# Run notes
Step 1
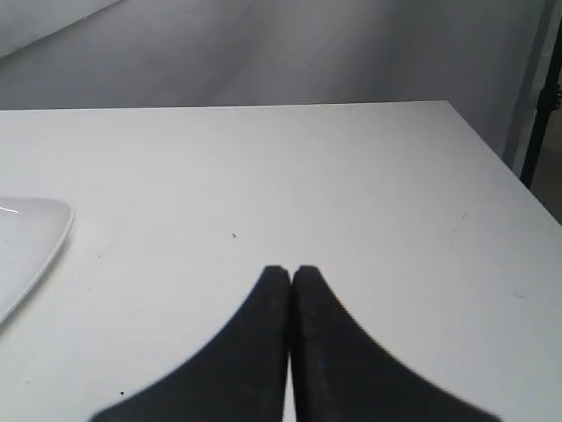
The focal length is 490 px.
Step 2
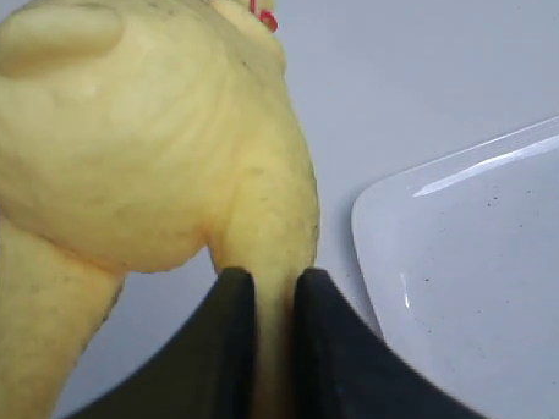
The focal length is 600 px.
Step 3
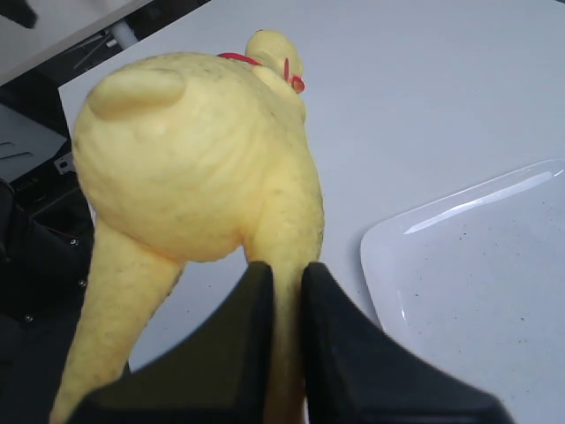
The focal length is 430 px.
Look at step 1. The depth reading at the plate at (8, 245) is 41.6 centimetres.
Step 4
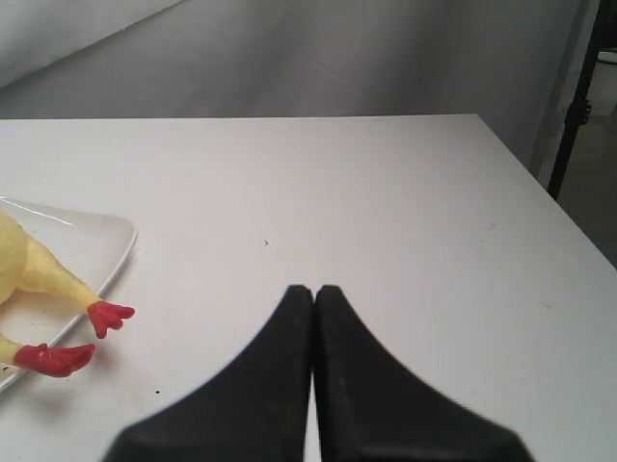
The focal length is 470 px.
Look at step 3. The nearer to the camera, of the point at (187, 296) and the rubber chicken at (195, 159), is the rubber chicken at (195, 159).
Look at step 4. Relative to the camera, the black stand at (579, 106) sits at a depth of 87.3 centimetres.
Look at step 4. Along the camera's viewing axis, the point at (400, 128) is 65.6 centimetres out.
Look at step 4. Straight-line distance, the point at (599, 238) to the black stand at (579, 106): 83.5 centimetres.
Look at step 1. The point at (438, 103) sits 69.6 centimetres from the camera.
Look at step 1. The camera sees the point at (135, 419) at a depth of 5.5 centimetres.
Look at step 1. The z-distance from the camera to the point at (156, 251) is 41.6 centimetres.
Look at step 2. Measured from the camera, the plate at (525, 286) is 39.3 centimetres away.
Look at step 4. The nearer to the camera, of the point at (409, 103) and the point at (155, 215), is the point at (155, 215).
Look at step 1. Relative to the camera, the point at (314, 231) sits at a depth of 44.1 centimetres.
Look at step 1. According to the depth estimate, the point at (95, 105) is 89.9 centimetres from the camera.
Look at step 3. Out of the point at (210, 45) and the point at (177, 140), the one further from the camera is the point at (210, 45).
